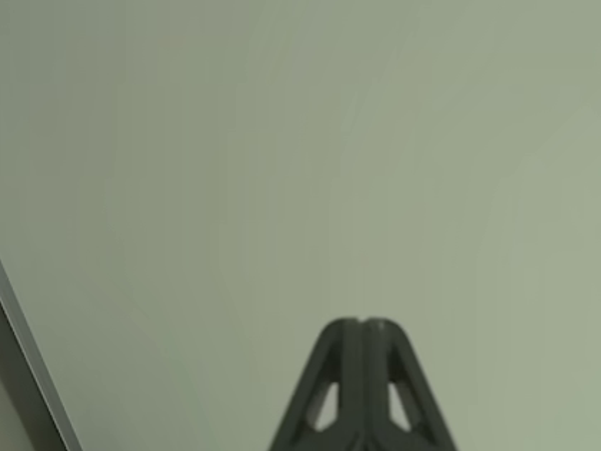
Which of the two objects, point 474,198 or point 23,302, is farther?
point 23,302

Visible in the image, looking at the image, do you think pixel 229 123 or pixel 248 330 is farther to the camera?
pixel 248 330

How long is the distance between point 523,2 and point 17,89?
41.6 cm

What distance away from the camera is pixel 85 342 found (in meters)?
0.748

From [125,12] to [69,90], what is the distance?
0.087 meters

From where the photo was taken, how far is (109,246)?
0.682 meters

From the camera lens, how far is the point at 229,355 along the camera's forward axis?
0.730m

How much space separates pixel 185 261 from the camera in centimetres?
67.9

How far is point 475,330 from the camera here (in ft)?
2.193

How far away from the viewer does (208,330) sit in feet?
2.349

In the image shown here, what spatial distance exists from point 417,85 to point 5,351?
1.913 ft

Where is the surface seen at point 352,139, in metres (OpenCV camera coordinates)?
(0.045, -0.071, 0.594)

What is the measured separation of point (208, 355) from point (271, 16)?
35.3cm

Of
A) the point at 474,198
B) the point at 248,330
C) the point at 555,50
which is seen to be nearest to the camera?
the point at 555,50

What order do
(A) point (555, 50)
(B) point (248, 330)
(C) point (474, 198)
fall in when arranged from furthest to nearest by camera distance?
(B) point (248, 330) → (C) point (474, 198) → (A) point (555, 50)

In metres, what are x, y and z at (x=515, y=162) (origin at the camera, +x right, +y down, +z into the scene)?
(0.180, -0.052, 0.579)

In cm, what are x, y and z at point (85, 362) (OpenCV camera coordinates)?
(-23.3, 15.0, 76.3)

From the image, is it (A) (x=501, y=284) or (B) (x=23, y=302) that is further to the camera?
(B) (x=23, y=302)

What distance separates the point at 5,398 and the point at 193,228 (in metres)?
0.369

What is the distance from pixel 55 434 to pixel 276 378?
37.5 centimetres

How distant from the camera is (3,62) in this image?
0.607 m

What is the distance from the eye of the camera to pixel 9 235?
69.2 centimetres

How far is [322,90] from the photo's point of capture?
57.9cm
